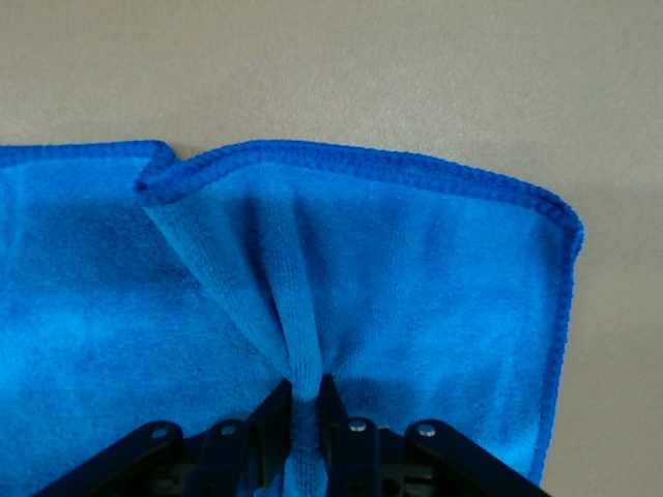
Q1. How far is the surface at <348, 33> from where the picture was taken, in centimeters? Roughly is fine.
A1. 14

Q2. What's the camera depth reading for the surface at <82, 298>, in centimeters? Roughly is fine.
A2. 14

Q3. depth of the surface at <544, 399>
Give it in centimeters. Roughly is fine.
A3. 15

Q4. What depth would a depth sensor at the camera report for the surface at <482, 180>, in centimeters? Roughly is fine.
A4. 14

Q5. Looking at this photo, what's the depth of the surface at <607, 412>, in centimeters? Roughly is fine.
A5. 16

